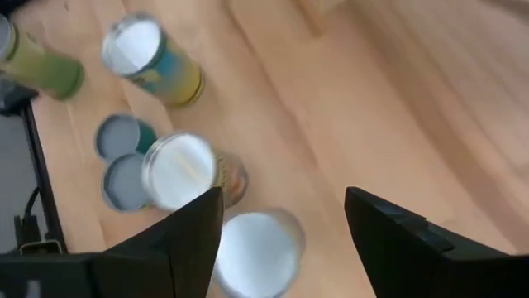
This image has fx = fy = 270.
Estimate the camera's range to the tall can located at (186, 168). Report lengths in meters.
0.223 meters

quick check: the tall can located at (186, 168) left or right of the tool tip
left

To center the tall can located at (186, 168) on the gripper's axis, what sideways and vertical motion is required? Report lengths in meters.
left: 0.073 meters; down: 0.036 meters

